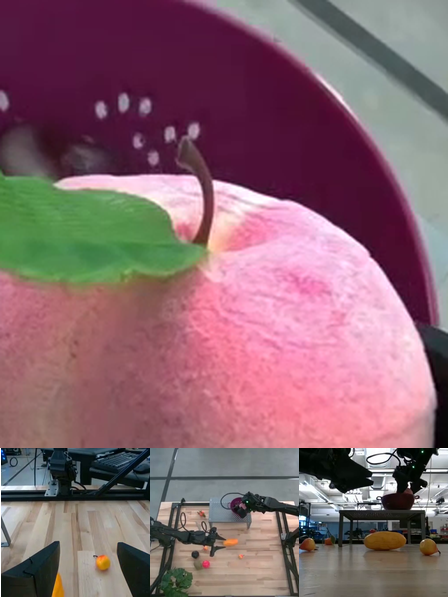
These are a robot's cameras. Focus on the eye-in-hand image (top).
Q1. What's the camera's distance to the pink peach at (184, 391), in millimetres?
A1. 72 mm

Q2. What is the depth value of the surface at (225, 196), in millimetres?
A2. 92 mm

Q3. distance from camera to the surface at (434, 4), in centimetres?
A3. 176.5 cm

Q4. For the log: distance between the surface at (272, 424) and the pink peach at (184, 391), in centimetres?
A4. 1.1 cm

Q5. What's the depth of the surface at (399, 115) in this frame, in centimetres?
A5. 156.5 cm

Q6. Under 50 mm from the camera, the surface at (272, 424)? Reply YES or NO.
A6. NO

